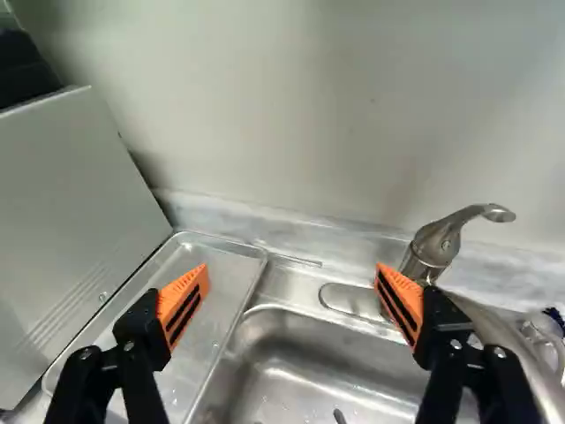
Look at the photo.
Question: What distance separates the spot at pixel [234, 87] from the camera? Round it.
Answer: 0.30 meters.

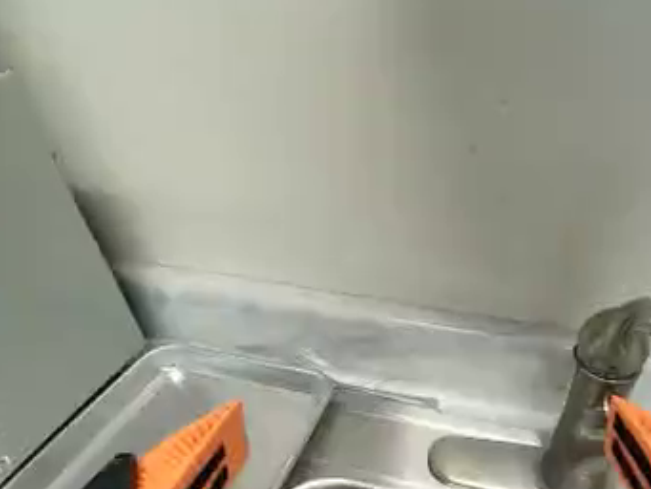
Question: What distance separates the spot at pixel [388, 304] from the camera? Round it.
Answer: 0.47 meters.

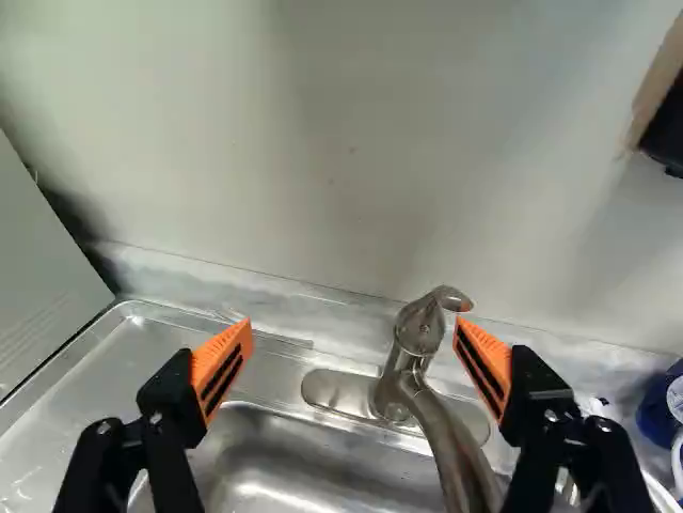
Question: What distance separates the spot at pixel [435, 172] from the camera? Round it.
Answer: 0.26 meters.

